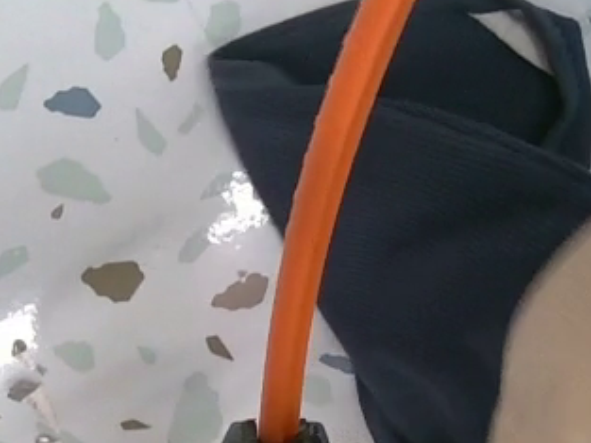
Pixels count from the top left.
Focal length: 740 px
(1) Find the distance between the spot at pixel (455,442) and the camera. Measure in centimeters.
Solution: 25.3
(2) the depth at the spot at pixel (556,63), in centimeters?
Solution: 25.1
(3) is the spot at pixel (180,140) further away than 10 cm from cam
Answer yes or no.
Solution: Yes
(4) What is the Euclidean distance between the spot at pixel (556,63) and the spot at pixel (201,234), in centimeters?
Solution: 13.3
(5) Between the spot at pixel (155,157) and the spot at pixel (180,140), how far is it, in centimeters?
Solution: 1.0
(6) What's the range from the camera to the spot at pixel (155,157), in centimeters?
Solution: 24.2
